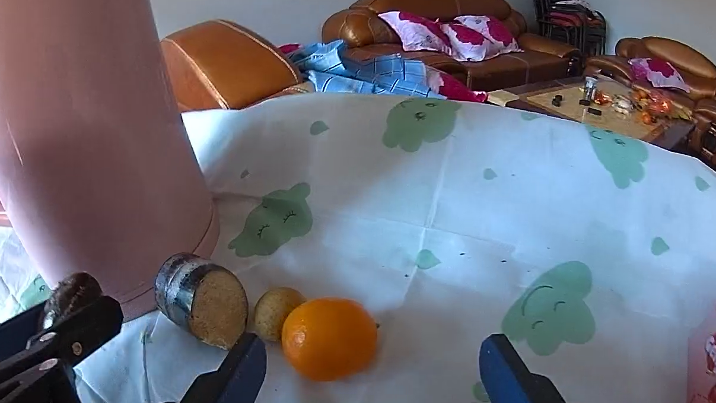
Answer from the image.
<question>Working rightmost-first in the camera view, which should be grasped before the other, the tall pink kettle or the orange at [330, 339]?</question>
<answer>The orange.</answer>
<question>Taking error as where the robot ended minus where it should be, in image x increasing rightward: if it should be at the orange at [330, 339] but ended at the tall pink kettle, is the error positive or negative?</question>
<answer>Negative.</answer>
